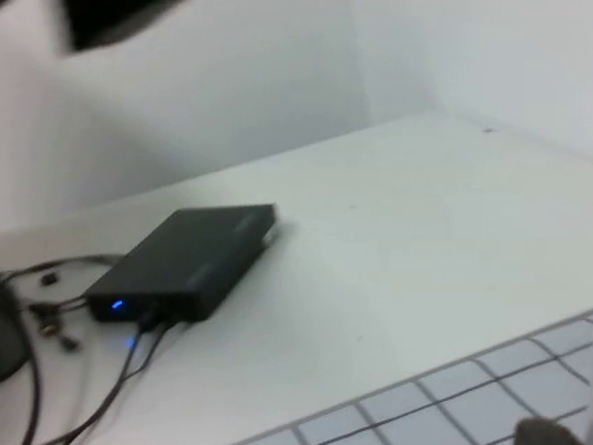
(1) Pixel (175,279) is how far from the camera?
Solution: 632 millimeters
(2) Pixel (175,20) is how far from the camera?
Solution: 1013 millimeters
(3) Pixel (435,198) is how far from the camera?
Solution: 749 millimeters
(4) Pixel (194,416) is how far from the camera?
Solution: 501 millimeters
(5) Pixel (495,290) is how far from the camera?
Solution: 573 millimeters
